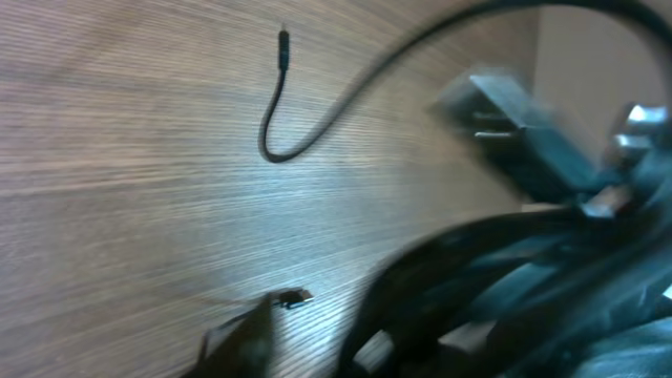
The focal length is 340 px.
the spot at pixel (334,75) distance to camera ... 30.5 centimeters
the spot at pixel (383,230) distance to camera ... 38.7 centimeters
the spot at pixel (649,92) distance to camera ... 64.0 centimeters
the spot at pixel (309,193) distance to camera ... 29.8 centimeters
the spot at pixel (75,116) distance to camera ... 17.3 centimeters
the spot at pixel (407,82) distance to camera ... 39.1 centimeters
